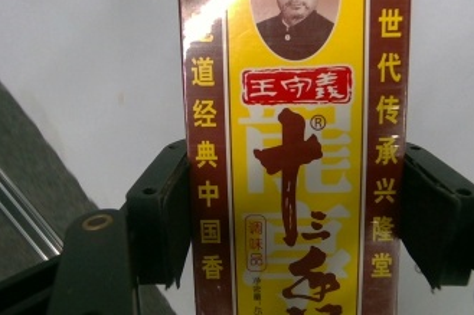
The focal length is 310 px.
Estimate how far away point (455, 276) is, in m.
0.067
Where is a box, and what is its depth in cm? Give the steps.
Position in the image: (294, 33)
Endpoints: (188, 142), (404, 142)
Apparent size = 404 − 188 = 216 px
Physical size ≈ 5.2 cm
Distance from the camera = focal length × physical size / apparent size = 310 × 5.2 / 216 = 7.5 cm
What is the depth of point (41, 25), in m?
0.142
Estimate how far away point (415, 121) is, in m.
0.125
